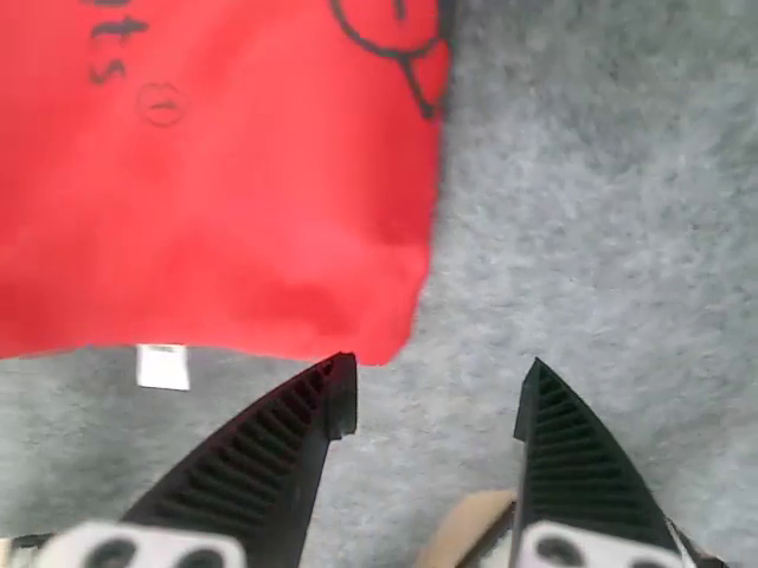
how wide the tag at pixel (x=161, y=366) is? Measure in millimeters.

19 mm.

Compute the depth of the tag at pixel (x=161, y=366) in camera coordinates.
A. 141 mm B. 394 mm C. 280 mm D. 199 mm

D

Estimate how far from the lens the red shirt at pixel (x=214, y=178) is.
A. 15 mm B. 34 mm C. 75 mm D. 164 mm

D

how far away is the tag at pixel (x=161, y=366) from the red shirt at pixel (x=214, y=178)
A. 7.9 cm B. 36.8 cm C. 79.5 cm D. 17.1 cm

A

